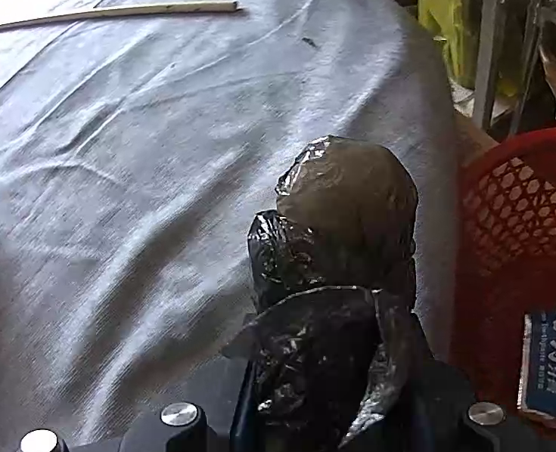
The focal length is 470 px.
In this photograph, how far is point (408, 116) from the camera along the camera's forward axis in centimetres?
23.9

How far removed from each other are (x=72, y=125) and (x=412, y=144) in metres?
0.244

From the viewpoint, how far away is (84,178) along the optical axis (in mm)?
286

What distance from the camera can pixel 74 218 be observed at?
27.1 cm

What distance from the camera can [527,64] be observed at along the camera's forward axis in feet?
1.912

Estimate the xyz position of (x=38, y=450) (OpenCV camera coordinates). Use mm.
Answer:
(-43, 40, 68)

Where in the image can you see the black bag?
(326,294)

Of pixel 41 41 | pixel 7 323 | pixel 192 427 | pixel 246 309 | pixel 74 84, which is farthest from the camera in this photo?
pixel 41 41

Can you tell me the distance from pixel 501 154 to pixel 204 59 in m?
0.218

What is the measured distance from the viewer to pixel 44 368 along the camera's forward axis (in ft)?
0.729

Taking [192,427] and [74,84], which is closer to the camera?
[192,427]

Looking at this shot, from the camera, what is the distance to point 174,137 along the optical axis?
0.283 m

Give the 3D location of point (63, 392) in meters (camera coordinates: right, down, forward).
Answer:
(-0.112, 0.086, 0.212)

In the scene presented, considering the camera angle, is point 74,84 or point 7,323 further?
point 74,84

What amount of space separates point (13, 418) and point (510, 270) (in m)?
0.360

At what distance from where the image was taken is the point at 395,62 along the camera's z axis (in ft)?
0.842

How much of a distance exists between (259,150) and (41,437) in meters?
0.208

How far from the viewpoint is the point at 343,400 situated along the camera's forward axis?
9.7cm
